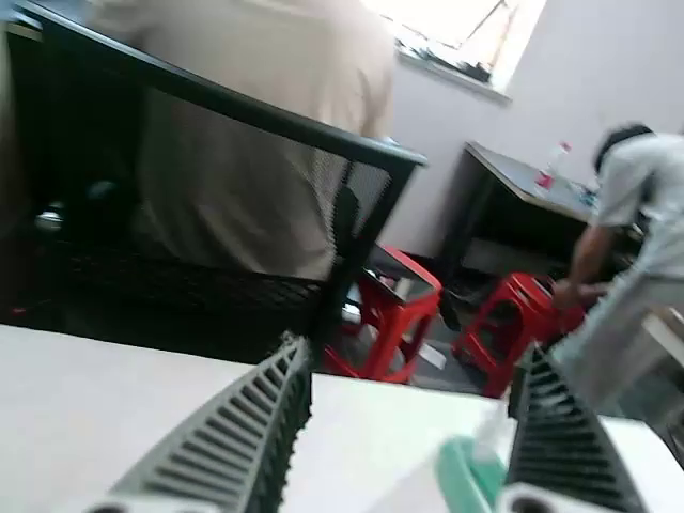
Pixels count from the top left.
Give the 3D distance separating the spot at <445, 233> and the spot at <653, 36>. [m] 1.22 meters
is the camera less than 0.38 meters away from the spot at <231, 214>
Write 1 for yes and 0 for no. 0
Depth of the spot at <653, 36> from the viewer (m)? 2.07 meters
